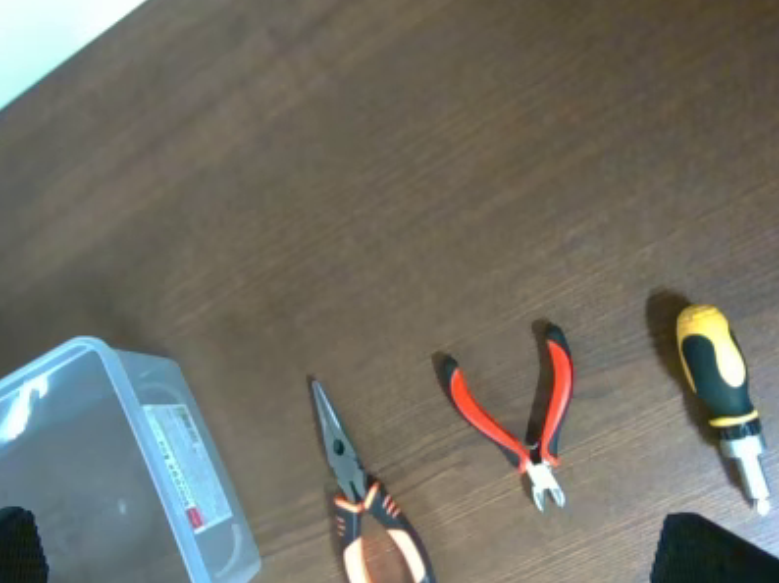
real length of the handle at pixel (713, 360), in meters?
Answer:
About 0.073 meters
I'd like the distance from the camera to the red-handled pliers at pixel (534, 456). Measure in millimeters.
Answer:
About 386 millimeters
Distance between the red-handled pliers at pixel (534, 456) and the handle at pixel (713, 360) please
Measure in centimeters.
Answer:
About 11.3 centimeters
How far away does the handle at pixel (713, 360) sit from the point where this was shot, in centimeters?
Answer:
About 34.5 centimeters
